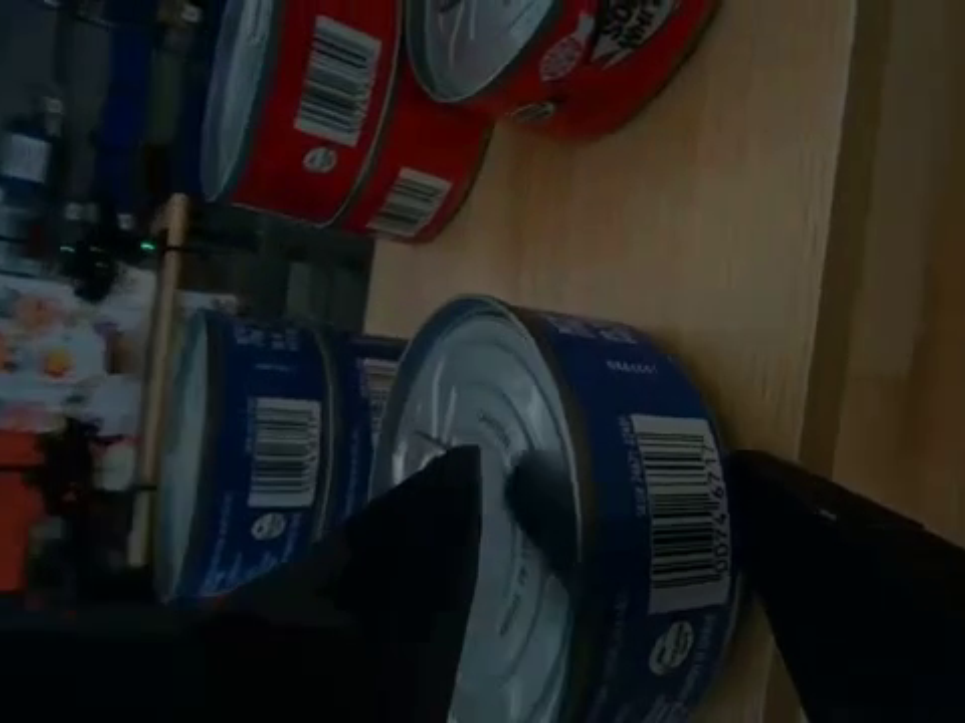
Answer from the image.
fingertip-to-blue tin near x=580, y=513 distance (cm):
2.0
